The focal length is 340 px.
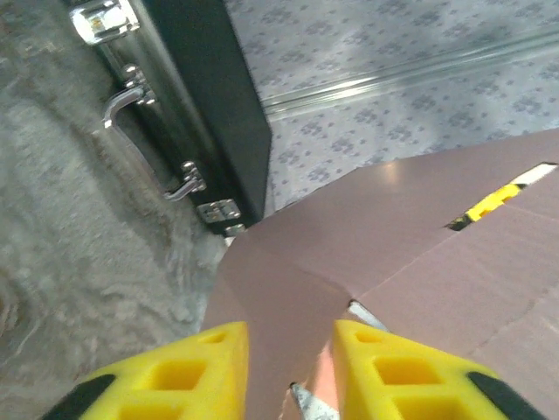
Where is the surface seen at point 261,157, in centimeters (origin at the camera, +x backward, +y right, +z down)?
(-44.1, -2.8, -6.7)

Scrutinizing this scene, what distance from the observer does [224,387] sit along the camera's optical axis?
0.209 ft

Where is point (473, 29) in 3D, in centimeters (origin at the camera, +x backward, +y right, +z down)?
(-67.7, 38.0, -36.1)

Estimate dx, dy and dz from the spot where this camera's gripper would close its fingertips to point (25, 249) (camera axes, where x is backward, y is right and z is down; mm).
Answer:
(-93, -143, -14)

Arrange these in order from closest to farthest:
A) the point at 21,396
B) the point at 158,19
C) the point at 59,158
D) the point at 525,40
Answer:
the point at 21,396
the point at 59,158
the point at 158,19
the point at 525,40

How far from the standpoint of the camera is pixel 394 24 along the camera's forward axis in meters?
0.639

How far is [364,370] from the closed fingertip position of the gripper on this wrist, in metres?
0.032

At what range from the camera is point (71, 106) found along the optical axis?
234mm

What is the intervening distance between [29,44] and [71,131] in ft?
0.181

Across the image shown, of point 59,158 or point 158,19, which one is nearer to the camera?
point 59,158

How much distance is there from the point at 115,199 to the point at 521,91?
0.808 metres

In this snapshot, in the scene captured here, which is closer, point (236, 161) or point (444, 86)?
point (236, 161)

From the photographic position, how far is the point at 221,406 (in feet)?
0.202

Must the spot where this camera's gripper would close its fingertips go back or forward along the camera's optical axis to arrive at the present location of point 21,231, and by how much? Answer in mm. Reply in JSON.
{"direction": "forward", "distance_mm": 92}

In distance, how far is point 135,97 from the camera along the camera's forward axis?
0.263 metres

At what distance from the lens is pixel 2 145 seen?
0.183m

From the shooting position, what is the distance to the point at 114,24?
235 millimetres

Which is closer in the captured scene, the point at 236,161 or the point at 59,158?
the point at 59,158

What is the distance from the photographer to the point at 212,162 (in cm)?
32.3

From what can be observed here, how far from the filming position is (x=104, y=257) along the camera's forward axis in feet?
0.786

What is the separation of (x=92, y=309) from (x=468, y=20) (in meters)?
0.773

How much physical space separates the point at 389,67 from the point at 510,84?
9.94 inches

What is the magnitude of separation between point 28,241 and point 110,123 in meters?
0.109

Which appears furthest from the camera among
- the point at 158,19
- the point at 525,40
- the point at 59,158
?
the point at 525,40

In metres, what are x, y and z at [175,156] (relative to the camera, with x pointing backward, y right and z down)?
(-0.321, -0.102, -0.051)

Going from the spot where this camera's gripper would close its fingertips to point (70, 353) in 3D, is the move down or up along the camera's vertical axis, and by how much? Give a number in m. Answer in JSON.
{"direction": "down", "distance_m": 0.049}

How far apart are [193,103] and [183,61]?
3.3cm
